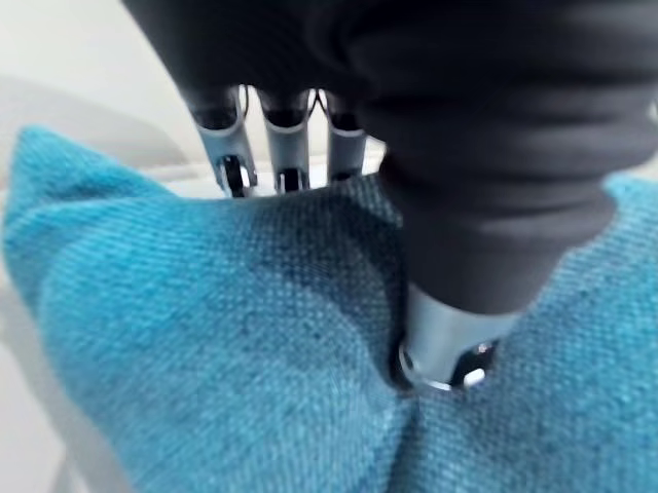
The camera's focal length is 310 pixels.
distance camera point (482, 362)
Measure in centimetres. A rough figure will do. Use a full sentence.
The estimated depth of point (482, 362) from the camera is 9 cm.
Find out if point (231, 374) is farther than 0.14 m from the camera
no
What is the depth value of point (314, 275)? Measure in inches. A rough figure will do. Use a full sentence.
Looking through the camera, point (314, 275) is about 3 in away.
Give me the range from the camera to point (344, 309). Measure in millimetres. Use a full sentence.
Point (344, 309) sits 87 mm from the camera.
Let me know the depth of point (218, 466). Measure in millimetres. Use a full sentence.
In camera coordinates, point (218, 466) has a depth of 91 mm.
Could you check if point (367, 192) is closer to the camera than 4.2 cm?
no
